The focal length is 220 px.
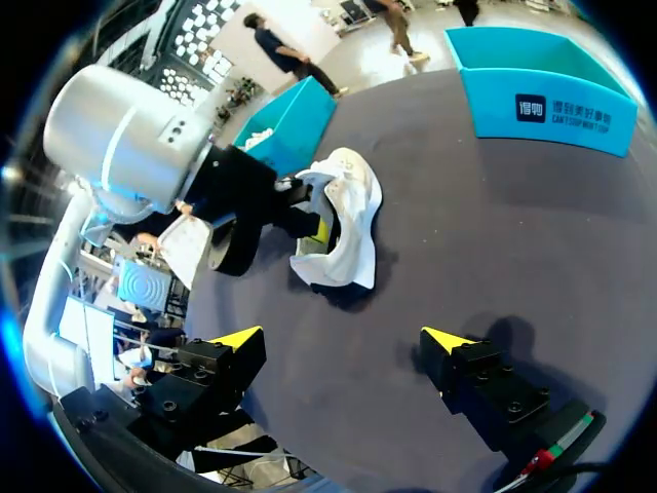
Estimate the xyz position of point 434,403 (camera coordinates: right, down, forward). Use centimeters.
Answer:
(11.7, 19.2, 20.8)

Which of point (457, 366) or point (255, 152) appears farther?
point (255, 152)

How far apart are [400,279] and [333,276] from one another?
0.10 meters

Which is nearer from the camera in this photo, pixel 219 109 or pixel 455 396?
pixel 455 396

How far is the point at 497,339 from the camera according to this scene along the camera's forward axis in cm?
19.6

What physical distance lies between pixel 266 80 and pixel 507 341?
663.7 cm

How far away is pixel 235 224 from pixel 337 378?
0.874ft

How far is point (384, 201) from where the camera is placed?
1.188 ft

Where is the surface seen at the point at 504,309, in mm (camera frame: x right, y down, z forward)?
(197, 70, 203)

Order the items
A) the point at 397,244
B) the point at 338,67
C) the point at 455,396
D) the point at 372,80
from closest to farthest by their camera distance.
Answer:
1. the point at 455,396
2. the point at 397,244
3. the point at 372,80
4. the point at 338,67

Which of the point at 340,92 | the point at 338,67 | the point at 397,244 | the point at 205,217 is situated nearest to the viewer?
the point at 205,217

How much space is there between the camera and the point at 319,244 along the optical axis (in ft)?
1.04

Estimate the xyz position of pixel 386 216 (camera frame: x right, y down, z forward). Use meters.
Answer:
(0.072, -0.060, 0.350)

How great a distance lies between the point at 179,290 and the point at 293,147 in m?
3.84

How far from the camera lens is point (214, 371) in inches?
2.38

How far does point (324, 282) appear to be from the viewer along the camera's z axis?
28.9cm

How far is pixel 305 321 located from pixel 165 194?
30.7 cm

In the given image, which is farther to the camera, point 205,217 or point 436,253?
point 436,253

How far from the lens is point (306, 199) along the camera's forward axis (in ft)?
0.64

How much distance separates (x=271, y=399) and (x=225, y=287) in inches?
14.60

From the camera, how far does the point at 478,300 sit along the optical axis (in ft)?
0.75

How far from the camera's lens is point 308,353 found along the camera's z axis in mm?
340

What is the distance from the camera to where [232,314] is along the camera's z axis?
0.51 m
